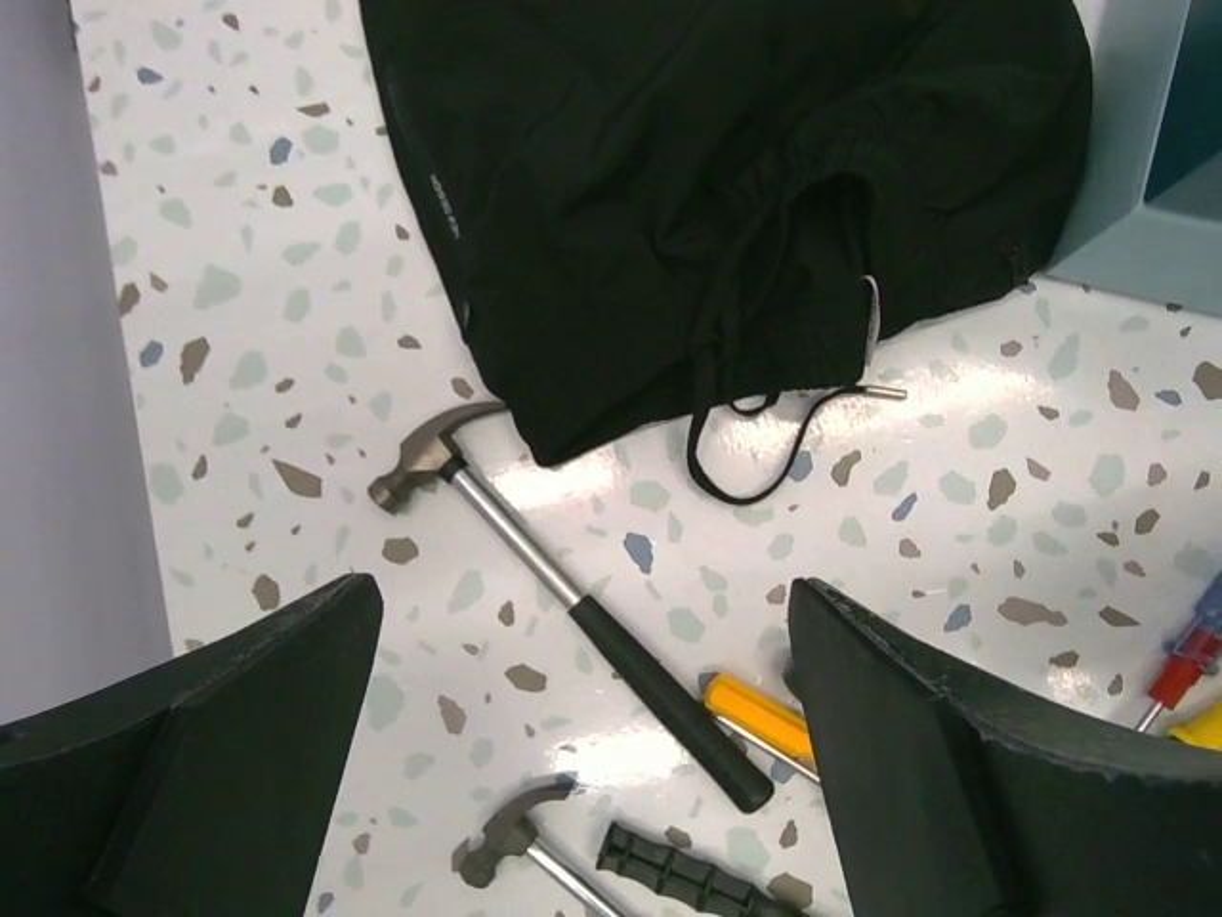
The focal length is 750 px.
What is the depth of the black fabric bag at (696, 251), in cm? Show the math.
True size ≈ 29.9 cm
Endpoints: (432, 251), (1051, 251)
Size in the image = 1051 - 432 = 619 px
Distance = focal length × true size / size in the image = 750 × 29.9 / 619 = 36.2 cm
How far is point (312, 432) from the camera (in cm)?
39.3
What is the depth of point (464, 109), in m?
0.370
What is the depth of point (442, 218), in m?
0.380
